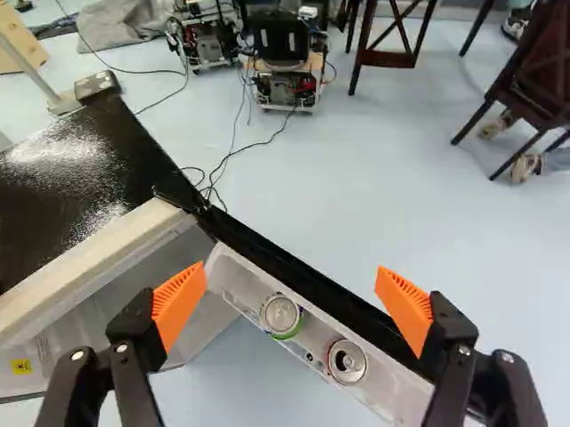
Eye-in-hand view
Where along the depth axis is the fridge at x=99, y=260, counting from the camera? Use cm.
It's about 28.7 cm away.
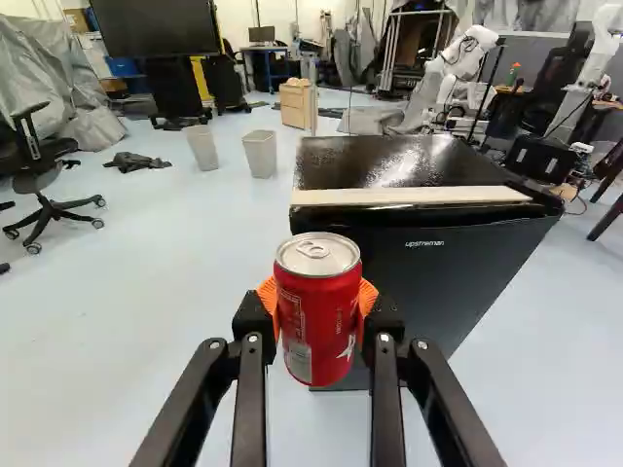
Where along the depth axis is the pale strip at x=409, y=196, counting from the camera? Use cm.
It's about 43.5 cm away.
